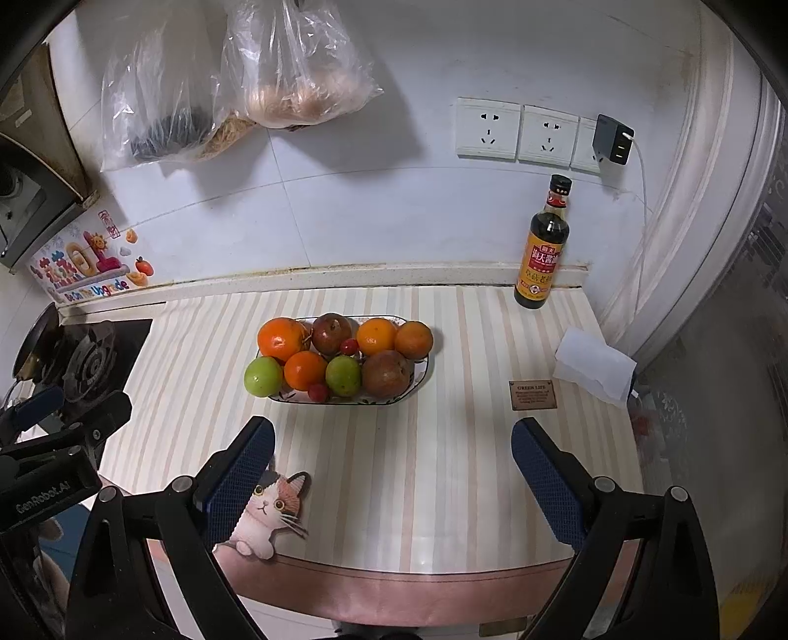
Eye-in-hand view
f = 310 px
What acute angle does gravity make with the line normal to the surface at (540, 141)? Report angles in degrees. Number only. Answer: 89
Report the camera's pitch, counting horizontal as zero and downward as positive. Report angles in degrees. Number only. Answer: 51
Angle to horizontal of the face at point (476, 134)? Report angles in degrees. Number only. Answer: 89
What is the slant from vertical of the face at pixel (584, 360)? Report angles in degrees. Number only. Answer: 79
